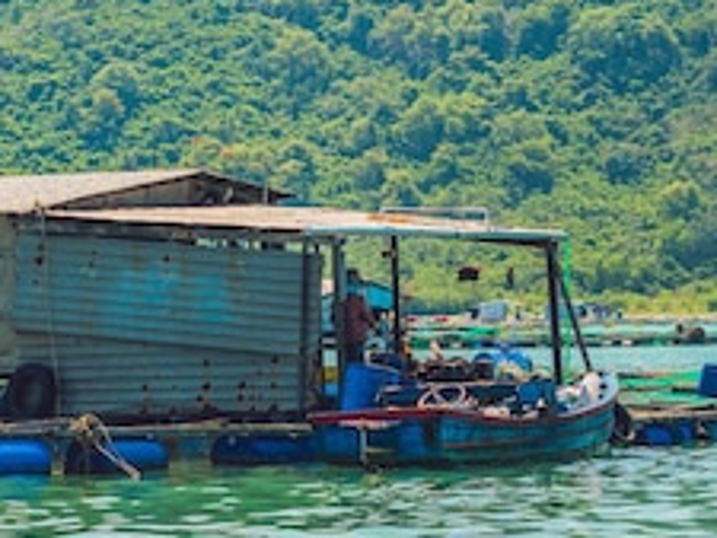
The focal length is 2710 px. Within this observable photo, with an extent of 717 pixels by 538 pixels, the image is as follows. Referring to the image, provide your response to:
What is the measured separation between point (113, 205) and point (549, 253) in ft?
26.2

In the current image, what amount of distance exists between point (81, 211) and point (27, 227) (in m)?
1.28

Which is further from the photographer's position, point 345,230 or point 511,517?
point 345,230

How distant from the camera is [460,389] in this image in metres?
45.9

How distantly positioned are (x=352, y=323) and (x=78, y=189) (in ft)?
18.6

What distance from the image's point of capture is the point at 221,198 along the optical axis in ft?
173

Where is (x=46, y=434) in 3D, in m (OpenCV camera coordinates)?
(-5.09, 2.71, 43.98)

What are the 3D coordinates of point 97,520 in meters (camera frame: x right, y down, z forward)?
(-3.58, 3.45, 37.02)

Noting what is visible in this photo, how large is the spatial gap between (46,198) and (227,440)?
6275mm

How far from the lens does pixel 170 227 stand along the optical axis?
46976mm

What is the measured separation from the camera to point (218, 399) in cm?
4744

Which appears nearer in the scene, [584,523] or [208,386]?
[584,523]

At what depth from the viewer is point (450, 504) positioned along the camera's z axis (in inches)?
1537

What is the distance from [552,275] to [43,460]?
10.7 metres

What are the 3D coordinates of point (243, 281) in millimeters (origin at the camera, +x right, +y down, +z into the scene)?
(-1990, 223, 46991)

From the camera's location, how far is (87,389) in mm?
47407

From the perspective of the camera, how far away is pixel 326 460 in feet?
148

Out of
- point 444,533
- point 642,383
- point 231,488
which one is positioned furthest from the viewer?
point 642,383

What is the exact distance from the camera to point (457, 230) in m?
47.2

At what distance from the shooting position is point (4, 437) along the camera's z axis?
43874mm

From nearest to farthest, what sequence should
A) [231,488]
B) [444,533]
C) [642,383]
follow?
[444,533]
[231,488]
[642,383]

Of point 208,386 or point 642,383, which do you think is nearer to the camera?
point 208,386

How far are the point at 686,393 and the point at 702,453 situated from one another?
1439 centimetres
